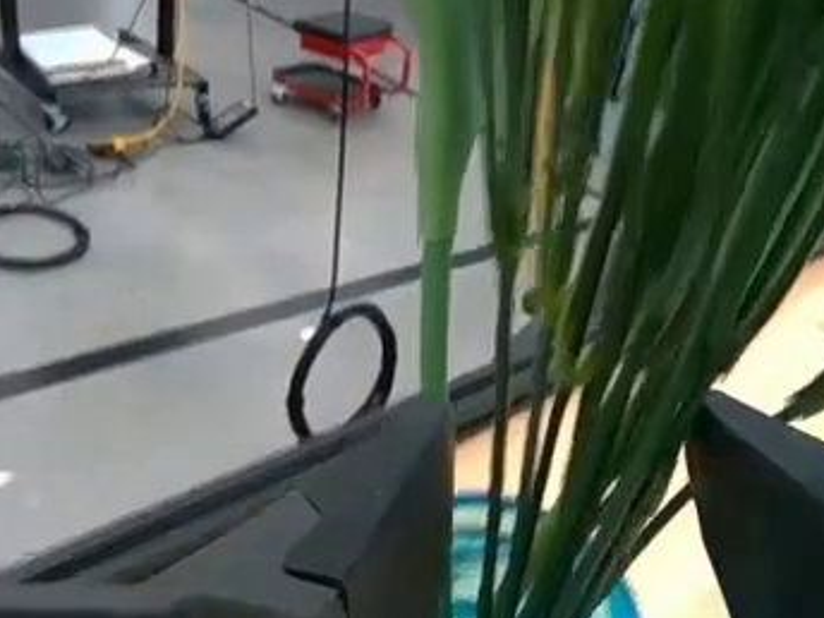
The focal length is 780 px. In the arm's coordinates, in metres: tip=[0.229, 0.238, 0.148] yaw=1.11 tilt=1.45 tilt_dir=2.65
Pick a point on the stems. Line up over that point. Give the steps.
Stems: pixel (640, 226)
Where the gripper would land: (573, 441)
Gap right in the image ≈ -0.002 m
Gap up in the image ≈ -0.003 m
Image right, in the arm's axes = (cos(yaw), sin(yaw)) = (cos(1.11), sin(1.11)) = (0.445, 0.896)
Image up, in the arm's axes = (-sin(yaw), cos(yaw)) = (-0.896, 0.445)
Move = gap right * image right + gap up * image up = -0.002 * (0.445, 0.896) + (-0.003) * (-0.896, 0.445) = (0.002, -0.003) m
New position = tip + move = (0.229, 0.238) + (0.002, -0.003) = (0.231, 0.235) m
Length of the move = sqrt(0.002^2 + (-0.003)^2) = 0.004 m
Already lined up (within 0.02 m)? 0.004 < 0.02, so yes
